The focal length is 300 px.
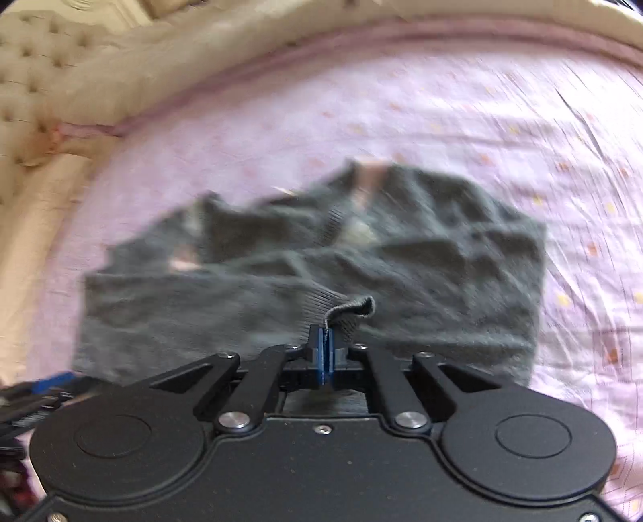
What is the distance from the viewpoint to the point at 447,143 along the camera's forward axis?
0.25m

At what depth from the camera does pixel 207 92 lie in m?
0.50

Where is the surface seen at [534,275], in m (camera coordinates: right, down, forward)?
(0.139, 0.008, 0.163)

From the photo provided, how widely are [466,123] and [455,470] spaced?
0.30 m

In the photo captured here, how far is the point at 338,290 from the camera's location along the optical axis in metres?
0.20

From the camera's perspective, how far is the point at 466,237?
181mm

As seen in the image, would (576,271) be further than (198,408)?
Yes

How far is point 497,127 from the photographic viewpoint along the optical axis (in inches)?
9.36

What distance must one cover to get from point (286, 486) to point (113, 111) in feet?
2.70

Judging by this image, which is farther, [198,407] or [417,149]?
[417,149]

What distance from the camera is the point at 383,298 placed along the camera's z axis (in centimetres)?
18.3

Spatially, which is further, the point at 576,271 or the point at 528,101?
the point at 528,101

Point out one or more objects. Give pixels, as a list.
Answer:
- tufted cream headboard [36,80]

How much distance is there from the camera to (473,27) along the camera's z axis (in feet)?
1.10

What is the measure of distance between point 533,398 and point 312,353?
0.08 m

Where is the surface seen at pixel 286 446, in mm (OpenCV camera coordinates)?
(-8, 36, 50)

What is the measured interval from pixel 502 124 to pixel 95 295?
0.50 meters

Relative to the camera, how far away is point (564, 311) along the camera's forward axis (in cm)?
15.4
